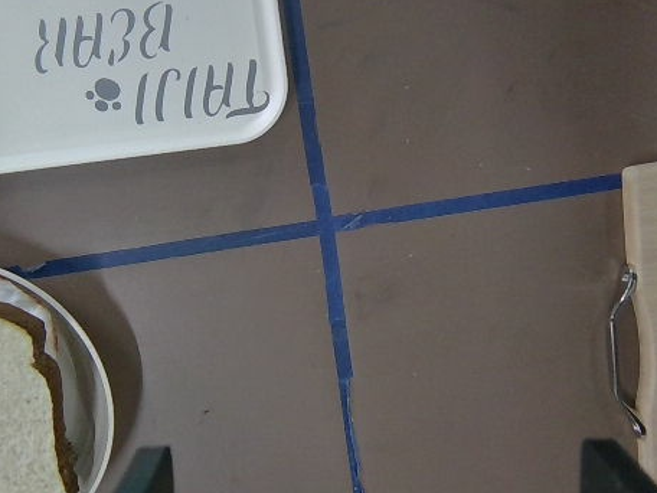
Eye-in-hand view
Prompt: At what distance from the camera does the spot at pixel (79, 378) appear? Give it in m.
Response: I'd say 0.426 m.

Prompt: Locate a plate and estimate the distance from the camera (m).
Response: (97, 402), 0.423 m

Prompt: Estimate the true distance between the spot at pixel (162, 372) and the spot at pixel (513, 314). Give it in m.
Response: Roughly 0.228 m in a straight line.

